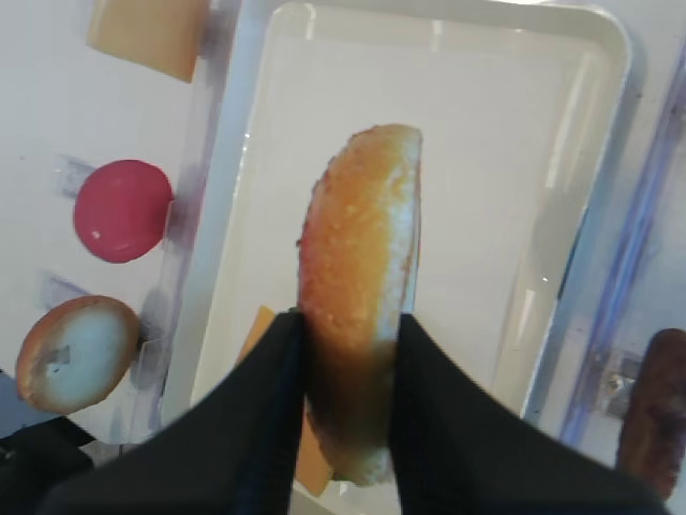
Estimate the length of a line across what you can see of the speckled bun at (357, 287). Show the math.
Real span ≈ 7.8 cm
Endpoints: (348, 478), (365, 132)
Span in the image = √((365 - 348)² + (478 - 132)²) = 346 px
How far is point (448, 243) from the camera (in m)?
0.331
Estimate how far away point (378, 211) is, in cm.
10.3
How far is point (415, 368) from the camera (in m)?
0.091
